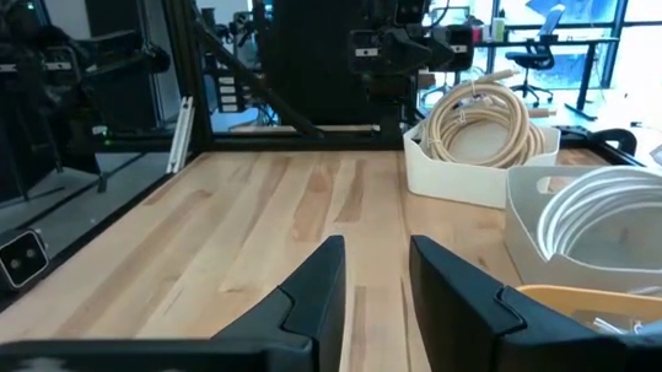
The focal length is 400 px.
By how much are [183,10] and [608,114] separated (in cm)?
425.8

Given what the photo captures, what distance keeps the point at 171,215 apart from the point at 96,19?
342.7cm

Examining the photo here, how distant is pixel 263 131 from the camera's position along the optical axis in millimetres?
832

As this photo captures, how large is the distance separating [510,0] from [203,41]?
393.3cm

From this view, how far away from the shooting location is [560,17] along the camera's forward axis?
374.6 cm

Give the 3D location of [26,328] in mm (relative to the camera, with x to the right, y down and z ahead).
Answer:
(-266, 125, 358)

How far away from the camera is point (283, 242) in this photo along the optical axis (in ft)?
1.523

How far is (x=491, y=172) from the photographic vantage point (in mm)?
497

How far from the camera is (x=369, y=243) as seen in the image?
1.482ft

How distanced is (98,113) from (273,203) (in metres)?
0.525

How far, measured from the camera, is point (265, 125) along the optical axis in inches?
35.67

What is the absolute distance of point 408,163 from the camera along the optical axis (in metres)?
0.562

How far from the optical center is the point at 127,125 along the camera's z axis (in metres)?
0.893

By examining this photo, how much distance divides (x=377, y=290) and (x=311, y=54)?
1.803 ft

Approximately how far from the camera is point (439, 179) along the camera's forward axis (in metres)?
0.537

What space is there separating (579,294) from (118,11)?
376.7 centimetres

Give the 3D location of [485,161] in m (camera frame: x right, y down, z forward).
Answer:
(0.211, -0.033, 0.537)

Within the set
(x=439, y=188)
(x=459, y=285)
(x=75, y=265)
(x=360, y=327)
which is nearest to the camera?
(x=459, y=285)

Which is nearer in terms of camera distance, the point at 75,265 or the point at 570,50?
the point at 75,265

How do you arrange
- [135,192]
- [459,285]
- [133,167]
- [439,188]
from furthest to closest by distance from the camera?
[133,167] > [135,192] > [439,188] > [459,285]

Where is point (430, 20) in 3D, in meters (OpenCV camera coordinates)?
(0.146, -0.243, 0.582)

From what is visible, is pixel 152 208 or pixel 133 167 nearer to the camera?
pixel 152 208

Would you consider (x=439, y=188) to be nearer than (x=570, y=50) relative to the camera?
Yes
